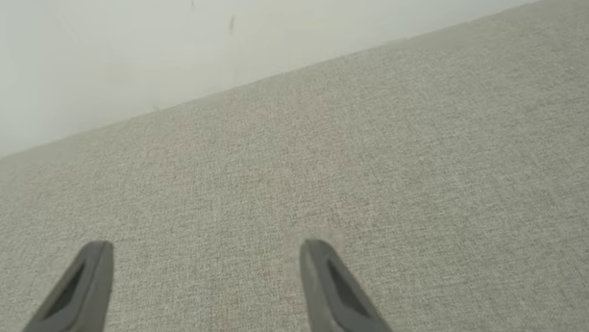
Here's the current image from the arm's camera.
* **the point at <337, 179> camera depth:** 25.2 centimetres
* **the point at <80, 25> camera depth:** 48.7 centimetres
* **the point at <184, 89> camera depth:** 54.4 centimetres
* **the point at <210, 65> camera depth:** 53.2 centimetres
* **the point at <332, 195> camera depth:** 24.3 centimetres
* **the point at <46, 92> camera depth:** 52.5 centimetres
* **distance camera to the point at <190, 193>:** 26.7 centimetres
* **the point at <332, 195> ↔ the point at <80, 25> distance:** 38.7 centimetres
